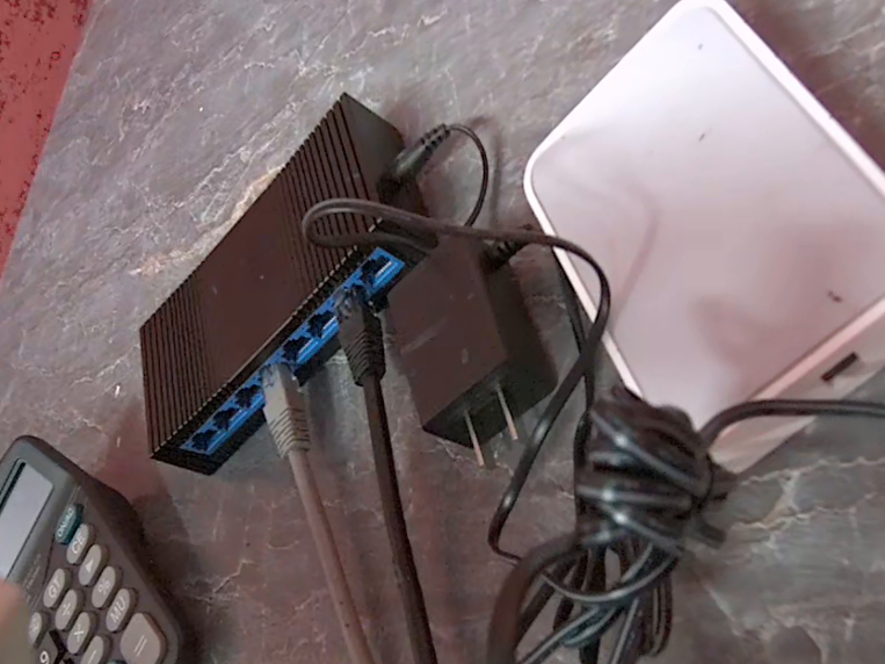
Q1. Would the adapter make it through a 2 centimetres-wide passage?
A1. no

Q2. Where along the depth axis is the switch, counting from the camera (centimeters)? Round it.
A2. 30

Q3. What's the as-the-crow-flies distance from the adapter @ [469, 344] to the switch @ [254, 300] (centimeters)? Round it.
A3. 11

